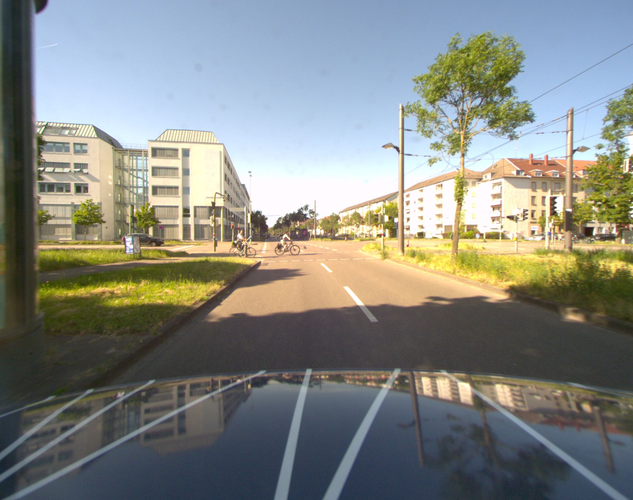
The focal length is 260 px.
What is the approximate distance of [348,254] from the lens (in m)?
18.7

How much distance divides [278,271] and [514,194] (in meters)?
67.2

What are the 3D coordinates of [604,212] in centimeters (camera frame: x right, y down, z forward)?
(2912, -382, 2731)

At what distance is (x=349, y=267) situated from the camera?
12.3m

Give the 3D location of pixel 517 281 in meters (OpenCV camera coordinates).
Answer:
(4.84, 0.76, 6.52)

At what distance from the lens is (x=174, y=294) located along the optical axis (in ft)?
20.6

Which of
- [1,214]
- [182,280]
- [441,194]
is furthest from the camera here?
[441,194]

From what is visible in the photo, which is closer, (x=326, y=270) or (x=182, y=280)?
(x=182, y=280)

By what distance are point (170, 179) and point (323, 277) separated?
48437mm

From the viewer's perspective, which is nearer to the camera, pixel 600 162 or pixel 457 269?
pixel 457 269

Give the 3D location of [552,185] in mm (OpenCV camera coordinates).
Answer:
(54118, -14866, 61193)

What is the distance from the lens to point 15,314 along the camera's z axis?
244 centimetres

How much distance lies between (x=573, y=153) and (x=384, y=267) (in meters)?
13.4

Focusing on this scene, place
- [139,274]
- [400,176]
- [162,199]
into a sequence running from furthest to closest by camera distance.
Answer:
[162,199]
[400,176]
[139,274]

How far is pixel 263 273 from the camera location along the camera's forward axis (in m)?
11.4

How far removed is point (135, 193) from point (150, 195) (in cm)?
677

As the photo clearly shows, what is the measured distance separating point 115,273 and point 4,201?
26.0ft

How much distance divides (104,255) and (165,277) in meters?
6.66

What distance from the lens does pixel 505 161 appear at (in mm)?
63694

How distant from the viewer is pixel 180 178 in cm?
4744

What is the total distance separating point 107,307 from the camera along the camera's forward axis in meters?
5.03

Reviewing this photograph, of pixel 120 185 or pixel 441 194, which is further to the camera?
pixel 441 194

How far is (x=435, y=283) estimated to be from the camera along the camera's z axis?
842 centimetres
